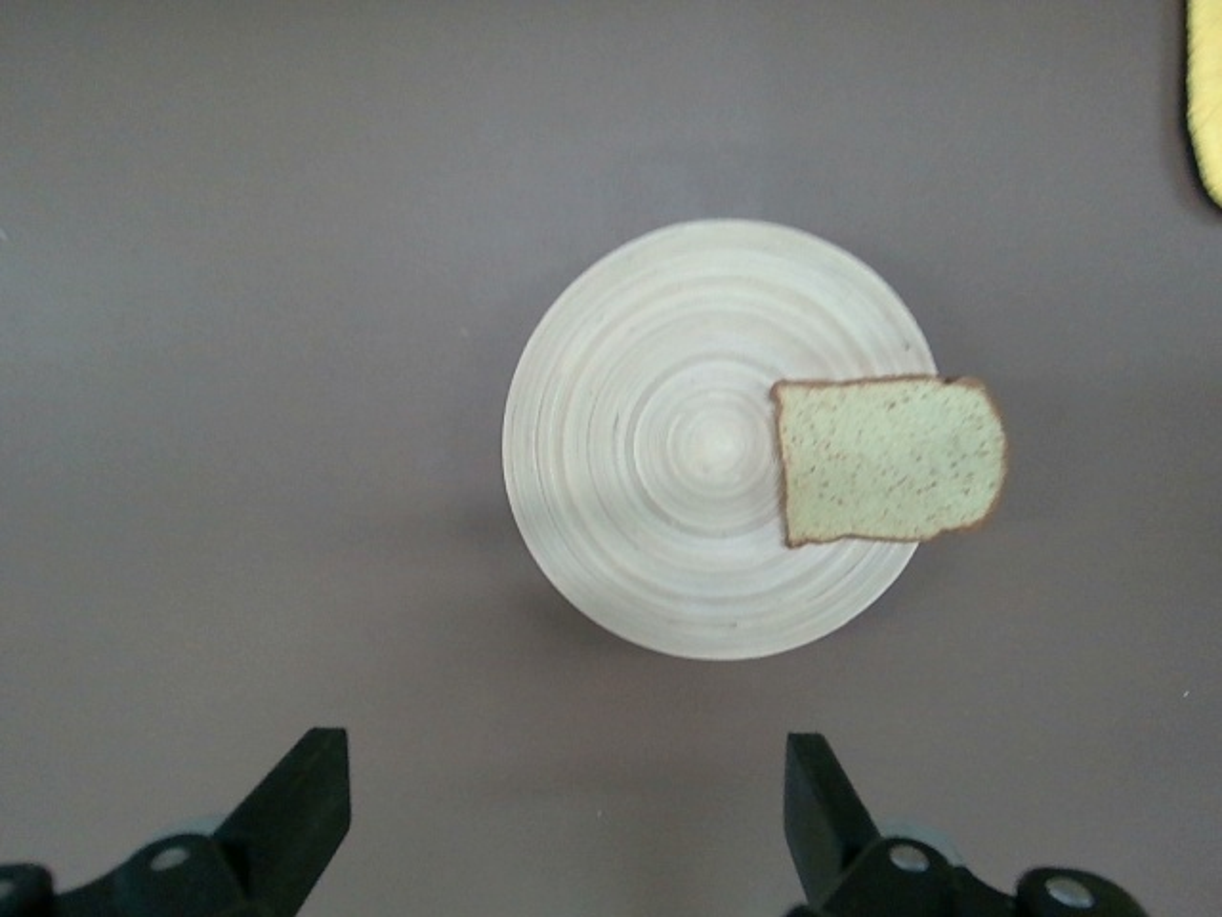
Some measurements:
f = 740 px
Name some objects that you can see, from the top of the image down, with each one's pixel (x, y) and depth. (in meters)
bread slice: [894, 457]; 0.479 m
white round plate: [642, 467]; 0.528 m

